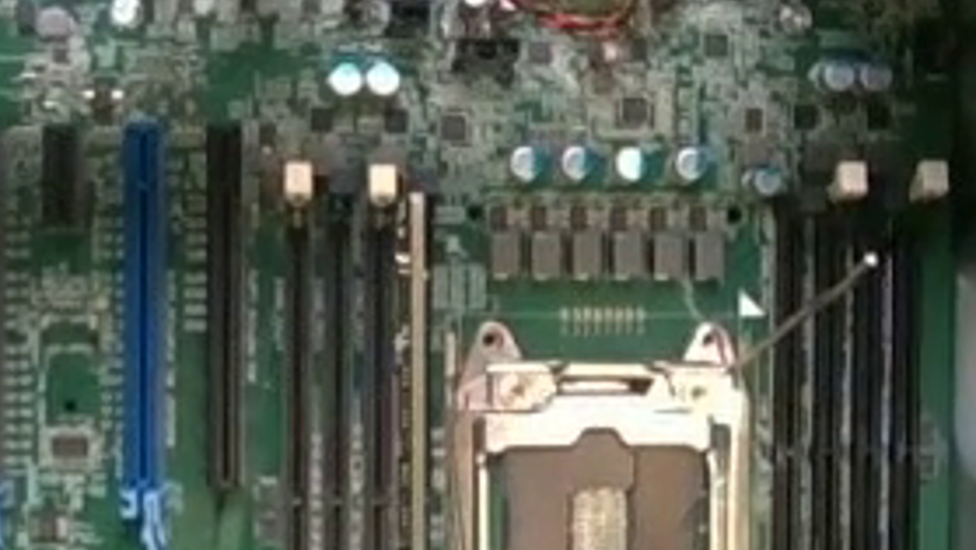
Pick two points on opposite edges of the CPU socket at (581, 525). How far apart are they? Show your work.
Real size ≈ 7.7 cm
Edge pixels: (453, 525), (746, 525)
Size in the image = 746 − 453 = 293 px
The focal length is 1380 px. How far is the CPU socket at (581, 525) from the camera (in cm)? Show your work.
Distance from the camera = focal length × real size ÷ size in the image = 1380 × 7.7 ÷ 293 = 36.3 cm
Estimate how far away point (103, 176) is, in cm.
35.4
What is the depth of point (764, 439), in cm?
35.9
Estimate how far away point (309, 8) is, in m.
0.354
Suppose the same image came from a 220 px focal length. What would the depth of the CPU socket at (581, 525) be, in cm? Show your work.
Distance from the camera = focal length × real size ÷ size in the image = 220 × 7.7 ÷ 293 = 5.8 cm
